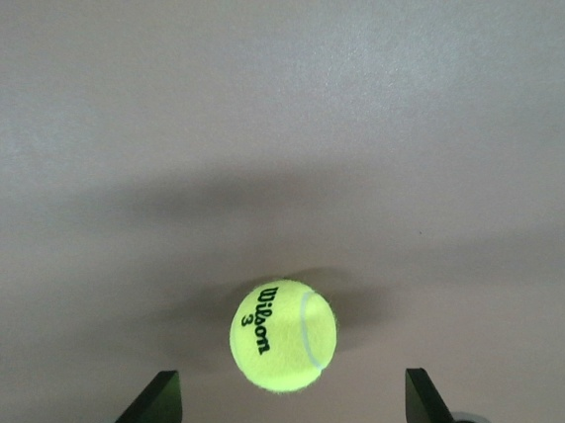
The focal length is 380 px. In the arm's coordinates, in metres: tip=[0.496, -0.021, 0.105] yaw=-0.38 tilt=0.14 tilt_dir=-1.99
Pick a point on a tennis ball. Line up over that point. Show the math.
Tennis ball: at (282, 338)
Going straight down, the gripper lands at: (300, 307)
Error right in the picture ≈ -0.010 m
Error up in the picture ≈ -0.013 m
Picture right, in the arm's axes = (cos(yaw), sin(yaw)) = (cos(-0.38), sin(-0.38)) = (0.929, -0.371)
Picture up, in the arm's axes = (-sin(yaw), cos(yaw)) = (0.371, 0.929)
Move = error right × picture right + error up × picture up = -0.010 × (0.929, -0.371) + (-0.013) × (0.371, 0.929) = (-0.014, -0.008) m
Target = tip + move = (0.496, -0.021) + (-0.014, -0.008) = (0.482, -0.029) m
Length of the move = √((-0.014)² + (-0.008)²) = 0.016 m
Lined up already (within 0.02 m)? 0.016 < 0.02, so yes
